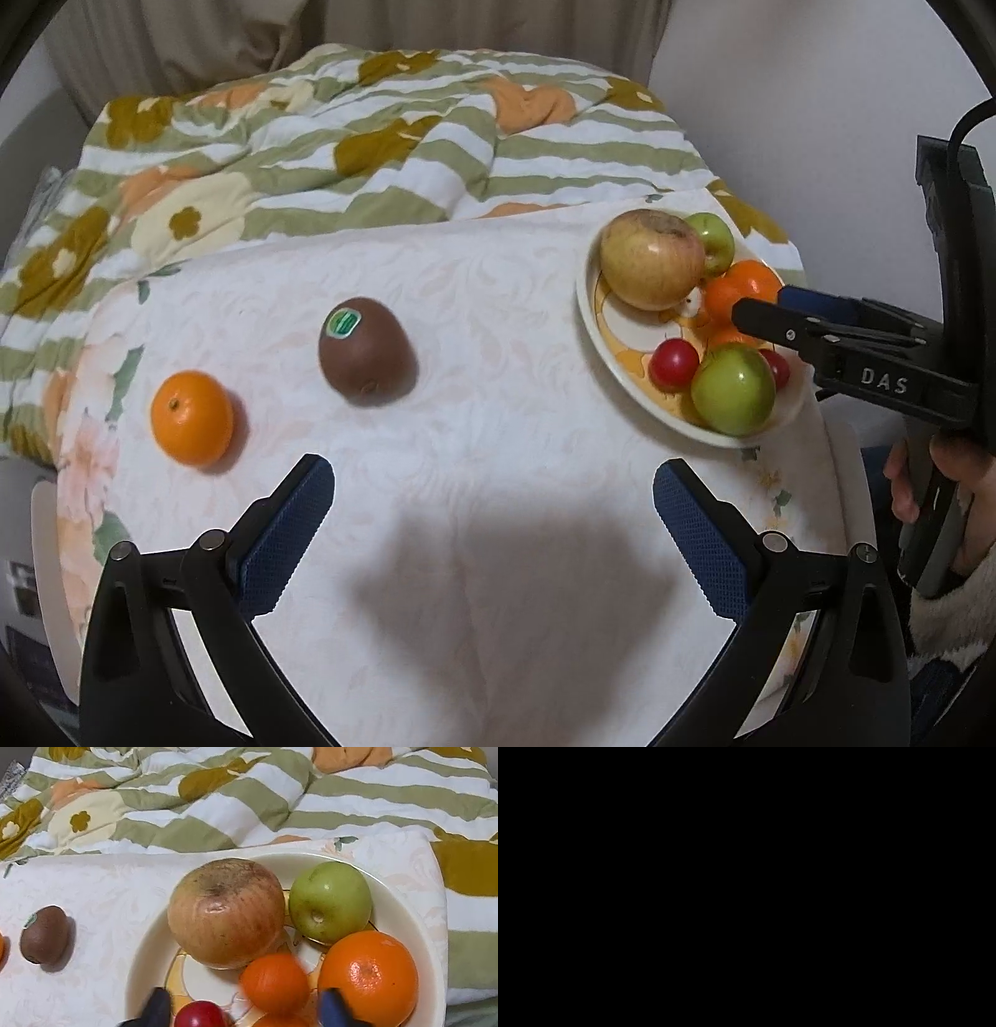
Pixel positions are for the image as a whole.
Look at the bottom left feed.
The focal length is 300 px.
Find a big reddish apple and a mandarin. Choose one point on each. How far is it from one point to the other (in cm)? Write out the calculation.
Big reddish apple: pixel (227, 913), depth: about 15.7 cm
Mandarin: pixel (275, 984), depth: about 14.9 cm
Offset across the image: about 4.4 cm
Depth offset = 15.7 - 14.9 = 0.8 cm
Straight-line distance = sqrt(offset across the image^2 + depth offset^2) = sqrt(4.4^2 + 0.8^2) = 4.5 cm
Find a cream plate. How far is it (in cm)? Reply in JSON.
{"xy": [396, 918], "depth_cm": 17.5}
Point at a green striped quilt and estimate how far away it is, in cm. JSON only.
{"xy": [268, 781], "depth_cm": 55.3}
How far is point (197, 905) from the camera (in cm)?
16.3
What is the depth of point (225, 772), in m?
0.628
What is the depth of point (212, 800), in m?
0.511
